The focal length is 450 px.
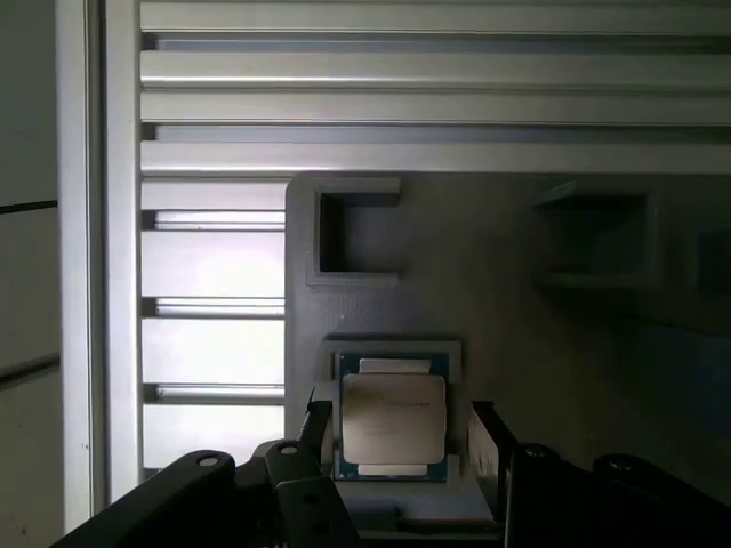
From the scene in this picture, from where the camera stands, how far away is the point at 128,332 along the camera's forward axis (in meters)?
0.204

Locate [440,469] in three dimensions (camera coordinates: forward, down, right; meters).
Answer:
(0.188, 0.080, 0.031)

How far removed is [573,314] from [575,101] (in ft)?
0.311

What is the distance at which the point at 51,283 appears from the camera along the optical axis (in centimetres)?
102.2

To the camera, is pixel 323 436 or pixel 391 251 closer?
pixel 323 436

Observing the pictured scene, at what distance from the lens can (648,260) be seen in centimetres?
15.8

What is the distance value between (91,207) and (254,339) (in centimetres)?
9.4

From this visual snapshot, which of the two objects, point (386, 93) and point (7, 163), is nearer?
point (386, 93)

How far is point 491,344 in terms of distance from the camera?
197 millimetres

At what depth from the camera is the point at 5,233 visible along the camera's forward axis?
1.017m

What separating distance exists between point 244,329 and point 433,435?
0.309 ft

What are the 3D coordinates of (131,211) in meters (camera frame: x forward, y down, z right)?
(0.201, -0.030, -0.105)

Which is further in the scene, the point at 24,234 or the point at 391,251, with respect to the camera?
the point at 24,234

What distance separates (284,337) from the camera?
19.7 centimetres

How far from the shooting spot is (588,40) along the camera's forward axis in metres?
0.199

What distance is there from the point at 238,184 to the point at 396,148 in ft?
0.237

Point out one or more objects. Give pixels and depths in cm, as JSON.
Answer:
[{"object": "cpu", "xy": [394, 419], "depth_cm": 18.3}]

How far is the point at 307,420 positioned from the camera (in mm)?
136
